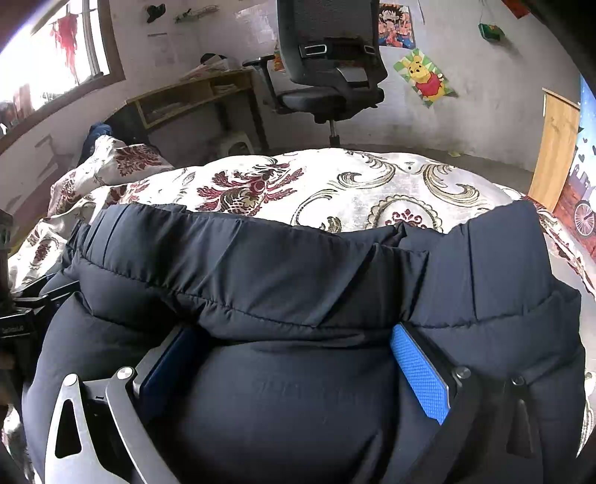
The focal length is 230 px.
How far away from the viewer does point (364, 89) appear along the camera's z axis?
2.050 ft

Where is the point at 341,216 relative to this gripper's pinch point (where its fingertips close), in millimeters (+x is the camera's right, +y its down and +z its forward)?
(35, -68, 41)

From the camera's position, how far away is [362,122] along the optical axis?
137.8 cm

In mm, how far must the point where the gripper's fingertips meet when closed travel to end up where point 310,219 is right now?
84

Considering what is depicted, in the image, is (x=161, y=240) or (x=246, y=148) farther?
(x=246, y=148)

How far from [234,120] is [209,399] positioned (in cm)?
192.1

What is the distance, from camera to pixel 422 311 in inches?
3.85

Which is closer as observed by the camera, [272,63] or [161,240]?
[161,240]

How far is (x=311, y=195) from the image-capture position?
20.5 centimetres

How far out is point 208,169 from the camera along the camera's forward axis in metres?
0.319

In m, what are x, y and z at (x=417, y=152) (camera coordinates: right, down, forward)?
(0.861, -0.737, 1.299)

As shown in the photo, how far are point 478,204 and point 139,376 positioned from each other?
24.6 centimetres

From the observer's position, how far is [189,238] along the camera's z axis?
10.0 centimetres

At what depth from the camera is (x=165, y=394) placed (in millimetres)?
65

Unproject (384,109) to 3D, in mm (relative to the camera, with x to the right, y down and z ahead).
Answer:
(630, -1035, 1248)

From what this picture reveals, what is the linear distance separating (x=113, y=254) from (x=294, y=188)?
0.583 feet

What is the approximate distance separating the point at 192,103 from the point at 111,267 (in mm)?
1142

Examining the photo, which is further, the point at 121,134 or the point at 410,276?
the point at 121,134

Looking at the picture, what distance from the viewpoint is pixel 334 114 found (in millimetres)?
755

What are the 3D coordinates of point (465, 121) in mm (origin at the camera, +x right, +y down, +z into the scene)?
(1206, -968, 1048)

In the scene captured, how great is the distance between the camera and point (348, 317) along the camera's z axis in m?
0.096

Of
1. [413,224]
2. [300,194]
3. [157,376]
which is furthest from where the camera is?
[300,194]

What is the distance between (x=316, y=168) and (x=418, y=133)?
1561 mm

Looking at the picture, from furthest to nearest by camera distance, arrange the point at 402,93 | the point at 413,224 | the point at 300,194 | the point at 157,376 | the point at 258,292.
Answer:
the point at 402,93, the point at 300,194, the point at 413,224, the point at 258,292, the point at 157,376

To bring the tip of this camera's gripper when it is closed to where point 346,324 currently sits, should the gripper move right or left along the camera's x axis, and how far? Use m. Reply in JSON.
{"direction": "right", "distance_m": 0.022}

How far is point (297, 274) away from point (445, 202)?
0.503ft

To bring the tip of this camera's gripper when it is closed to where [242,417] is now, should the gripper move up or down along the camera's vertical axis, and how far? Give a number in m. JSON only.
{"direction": "down", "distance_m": 0.020}
